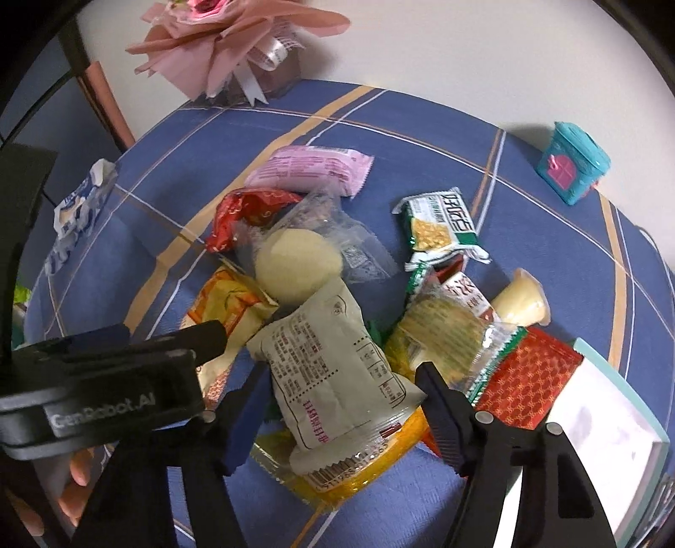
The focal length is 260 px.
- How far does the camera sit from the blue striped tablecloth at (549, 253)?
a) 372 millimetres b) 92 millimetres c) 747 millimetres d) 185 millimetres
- d
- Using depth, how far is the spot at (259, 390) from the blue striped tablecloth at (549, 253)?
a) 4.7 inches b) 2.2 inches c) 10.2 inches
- c
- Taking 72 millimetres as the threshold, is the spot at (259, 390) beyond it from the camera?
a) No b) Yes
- b
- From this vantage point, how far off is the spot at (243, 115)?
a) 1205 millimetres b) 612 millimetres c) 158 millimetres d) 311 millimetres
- d
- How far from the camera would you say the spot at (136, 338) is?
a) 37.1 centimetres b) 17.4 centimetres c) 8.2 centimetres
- b
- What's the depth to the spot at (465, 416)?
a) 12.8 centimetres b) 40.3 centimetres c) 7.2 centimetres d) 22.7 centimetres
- c
